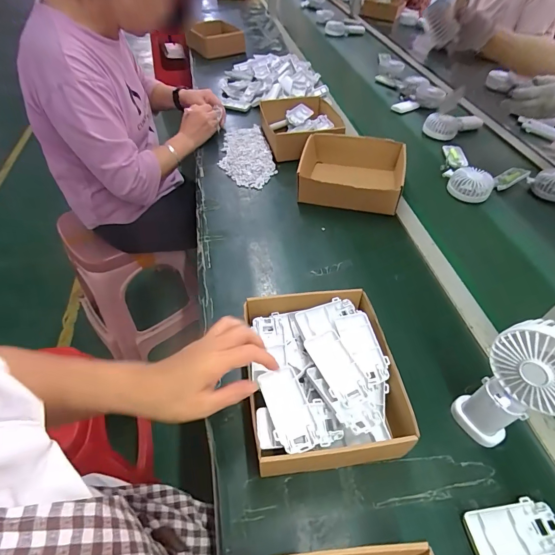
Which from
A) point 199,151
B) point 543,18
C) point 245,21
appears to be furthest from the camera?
point 245,21

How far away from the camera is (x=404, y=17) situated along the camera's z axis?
1635 mm

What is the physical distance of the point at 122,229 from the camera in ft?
3.161

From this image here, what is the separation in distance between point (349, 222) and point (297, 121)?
376 mm

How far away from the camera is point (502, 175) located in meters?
0.798

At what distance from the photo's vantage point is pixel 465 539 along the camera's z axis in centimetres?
36.3

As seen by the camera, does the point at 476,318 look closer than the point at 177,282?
Yes

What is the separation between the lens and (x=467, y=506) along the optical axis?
38.4 cm

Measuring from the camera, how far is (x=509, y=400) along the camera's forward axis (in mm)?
376

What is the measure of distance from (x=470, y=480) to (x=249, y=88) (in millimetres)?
1086

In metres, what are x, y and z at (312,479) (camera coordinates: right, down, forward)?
(0.040, 0.233, 0.399)

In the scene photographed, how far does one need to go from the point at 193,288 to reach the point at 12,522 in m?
0.930

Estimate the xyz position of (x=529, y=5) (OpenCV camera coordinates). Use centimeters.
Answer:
(90.0, -97.2, 123.4)

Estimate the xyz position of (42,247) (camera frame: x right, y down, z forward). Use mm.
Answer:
(-1026, -129, 1509)

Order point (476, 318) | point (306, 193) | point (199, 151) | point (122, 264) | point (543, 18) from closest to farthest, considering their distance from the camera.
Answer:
point (476, 318), point (306, 193), point (199, 151), point (122, 264), point (543, 18)

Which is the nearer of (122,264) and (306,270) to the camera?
(306,270)

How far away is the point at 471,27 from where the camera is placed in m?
0.795

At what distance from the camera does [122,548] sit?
24.5 centimetres

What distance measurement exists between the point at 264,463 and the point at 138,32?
854mm

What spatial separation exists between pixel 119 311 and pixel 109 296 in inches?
2.50

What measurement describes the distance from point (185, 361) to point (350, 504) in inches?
9.64

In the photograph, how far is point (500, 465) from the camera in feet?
1.356

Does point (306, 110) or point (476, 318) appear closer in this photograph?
point (476, 318)
